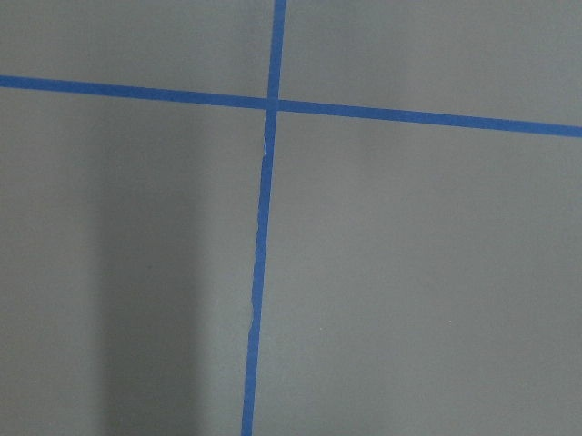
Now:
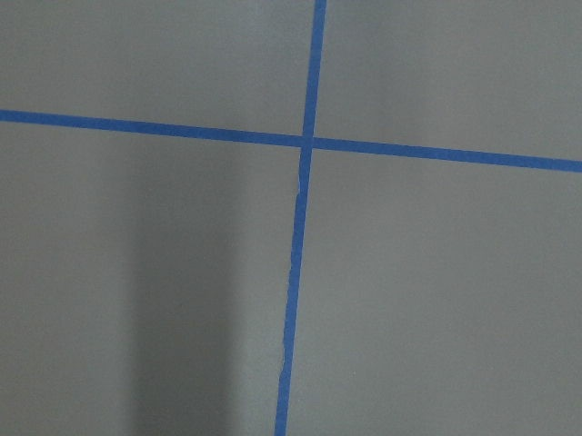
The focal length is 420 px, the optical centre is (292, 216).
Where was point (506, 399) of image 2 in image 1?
[463, 349]
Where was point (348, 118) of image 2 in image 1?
[312, 80]
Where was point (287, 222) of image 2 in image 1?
[254, 184]
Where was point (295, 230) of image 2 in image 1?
[261, 192]
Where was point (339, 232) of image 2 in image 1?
[305, 193]
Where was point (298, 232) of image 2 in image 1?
[265, 193]
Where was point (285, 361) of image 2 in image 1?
[254, 319]
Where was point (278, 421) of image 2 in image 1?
[248, 377]
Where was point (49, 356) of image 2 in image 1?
[18, 320]
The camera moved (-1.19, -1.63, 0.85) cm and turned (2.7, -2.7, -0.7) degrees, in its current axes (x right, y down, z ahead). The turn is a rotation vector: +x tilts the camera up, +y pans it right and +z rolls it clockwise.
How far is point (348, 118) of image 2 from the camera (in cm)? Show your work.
In image 1: (312, 80)
Lens distortion: small
Corrected for the turn = (312, 80) rotated by (-2.7, 2.7, 0.7) degrees = (333, 102)
Disparity in y = 102 - 118 = -16 px
Pixels from centre = 102 - 216 = -114 px
Depth = (focal length * move down - pixels from centre * move ahead) / disparity = (420 * (-1.63) - (-114) * 0.85) / (-16) = (-684.6 - (-96.9)) / (-16) = -587.7 / (-16) = 36.7 cm
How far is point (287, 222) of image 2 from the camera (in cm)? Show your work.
In image 1: (254, 184)
Lens distortion: small
Corrected for the turn = (254, 184) rotated by (-2.7, 2.7, 0.7) degrees = (274, 204)
Disparity in y = 204 - 222 = -18 px
Pixels from centre = 204 - 216 = -12 px
Depth = (focal length * move down - pixels from centre * move ahead) / disparity = (420 * (-1.63) - (-12) * 0.85) / (-18) = (-684.6 - (-10.2)) / (-18) = -674.4 / (-18) = 37.5 cm
